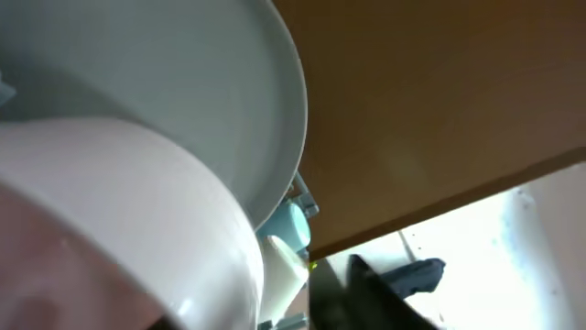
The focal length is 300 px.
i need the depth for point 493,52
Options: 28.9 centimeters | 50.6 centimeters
50.6 centimeters
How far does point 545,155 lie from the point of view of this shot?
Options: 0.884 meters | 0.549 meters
0.549 meters
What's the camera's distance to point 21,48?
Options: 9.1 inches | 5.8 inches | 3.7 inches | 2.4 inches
5.8 inches
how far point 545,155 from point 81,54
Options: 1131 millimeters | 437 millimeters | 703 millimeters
703 millimeters
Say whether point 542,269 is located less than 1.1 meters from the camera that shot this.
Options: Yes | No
No
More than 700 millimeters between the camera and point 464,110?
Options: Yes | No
No
